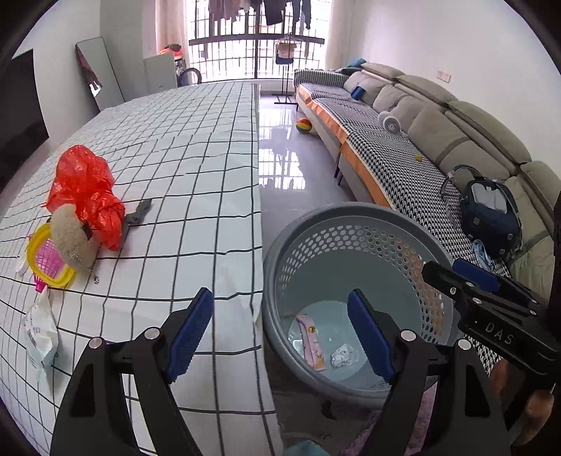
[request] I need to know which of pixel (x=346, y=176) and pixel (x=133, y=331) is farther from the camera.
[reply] pixel (x=346, y=176)
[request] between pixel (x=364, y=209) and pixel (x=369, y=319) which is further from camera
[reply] pixel (x=364, y=209)
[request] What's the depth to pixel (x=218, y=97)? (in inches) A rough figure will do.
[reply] 22 inches
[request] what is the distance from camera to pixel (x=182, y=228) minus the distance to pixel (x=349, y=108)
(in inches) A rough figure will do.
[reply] -51 inches
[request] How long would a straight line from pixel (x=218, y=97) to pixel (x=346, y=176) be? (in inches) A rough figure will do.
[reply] 38 inches
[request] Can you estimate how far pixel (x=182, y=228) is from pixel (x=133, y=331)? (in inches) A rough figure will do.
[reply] 5 inches
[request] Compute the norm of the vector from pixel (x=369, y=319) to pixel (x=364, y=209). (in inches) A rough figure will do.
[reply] 9 inches
